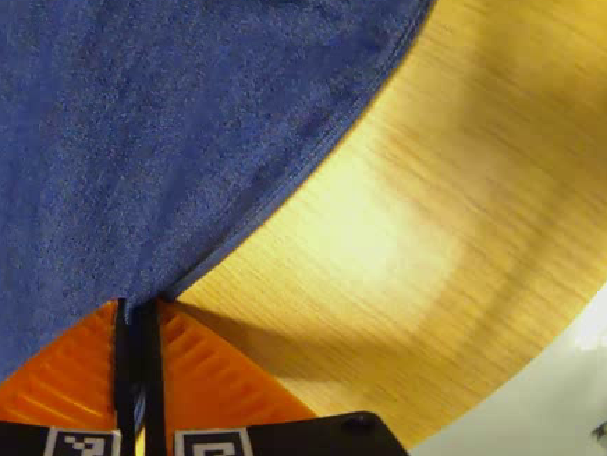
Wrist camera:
Depth-wise, of the spot at (226, 230) and the spot at (227, 368), the nearer is the spot at (227, 368).
Depth-wise, of the spot at (531, 110) and the spot at (107, 169), the nearer is the spot at (531, 110).
Straight-line distance, the spot at (152, 92) to the spot at (107, 169): 3.4 cm.
